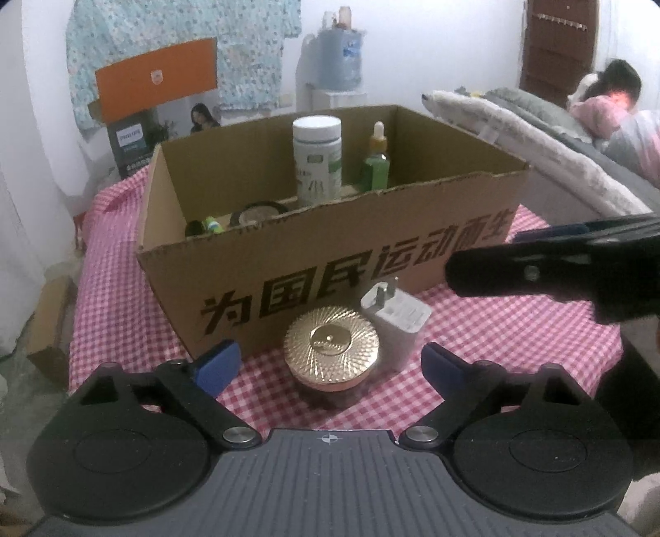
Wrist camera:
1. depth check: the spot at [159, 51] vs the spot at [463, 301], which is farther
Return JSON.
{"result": "spot at [159, 51]"}
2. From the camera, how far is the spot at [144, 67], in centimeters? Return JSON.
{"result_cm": 72.6}
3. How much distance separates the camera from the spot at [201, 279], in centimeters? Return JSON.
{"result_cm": 15.8}
